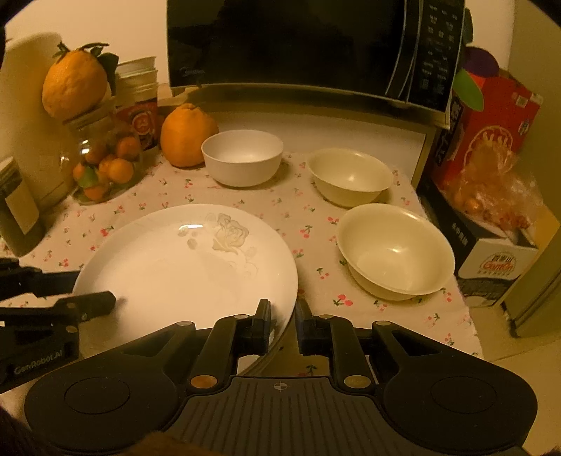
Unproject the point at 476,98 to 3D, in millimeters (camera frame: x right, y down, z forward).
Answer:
(341, -252, 311)

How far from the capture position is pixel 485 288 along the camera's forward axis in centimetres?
49.1

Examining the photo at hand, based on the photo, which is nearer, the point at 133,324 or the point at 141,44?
the point at 133,324

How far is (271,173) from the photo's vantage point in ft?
1.043

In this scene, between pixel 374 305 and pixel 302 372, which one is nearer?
pixel 302 372

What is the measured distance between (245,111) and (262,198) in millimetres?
183

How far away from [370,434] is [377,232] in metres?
0.231

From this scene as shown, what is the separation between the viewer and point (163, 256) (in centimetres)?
21.3

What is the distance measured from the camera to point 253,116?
0.395 metres

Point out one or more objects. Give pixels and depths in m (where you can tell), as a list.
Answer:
- white bowl [242, 161]
- red box [491, 133]: 0.405 m

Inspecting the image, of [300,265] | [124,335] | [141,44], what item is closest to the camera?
[124,335]

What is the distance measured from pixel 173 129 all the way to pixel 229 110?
0.377 ft

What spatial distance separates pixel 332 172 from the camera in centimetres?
34.4

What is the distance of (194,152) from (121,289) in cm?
22.2

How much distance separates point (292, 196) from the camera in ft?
1.044

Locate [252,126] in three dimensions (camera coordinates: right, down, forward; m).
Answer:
(-0.048, -0.194, 0.405)

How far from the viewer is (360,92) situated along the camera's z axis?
316 mm

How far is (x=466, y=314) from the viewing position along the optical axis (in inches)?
7.64
